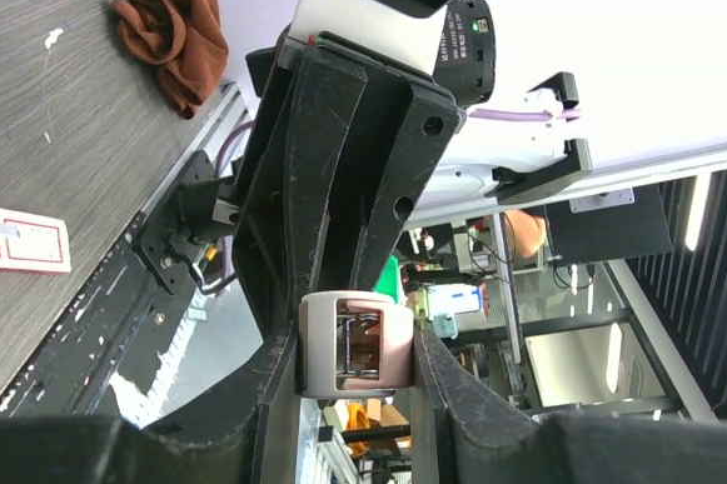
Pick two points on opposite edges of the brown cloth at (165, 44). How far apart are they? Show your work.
True size ≈ 9.8 cm
Endpoints: (130, 52), (221, 33)
Apparent size = √((221 − 130)² + (52 − 33)²) = 93 px
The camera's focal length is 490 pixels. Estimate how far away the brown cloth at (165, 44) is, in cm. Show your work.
Distance from the camera = focal length × true size / apparent size = 490 × 9.8 / 93 = 51.6 cm
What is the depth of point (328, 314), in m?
0.128
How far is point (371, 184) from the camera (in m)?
0.190
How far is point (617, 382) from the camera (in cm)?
427.2
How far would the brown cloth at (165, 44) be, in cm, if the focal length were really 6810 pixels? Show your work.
Distance from the camera = focal length × true size / apparent size = 6810 × 9.8 / 93 = 717.6 cm
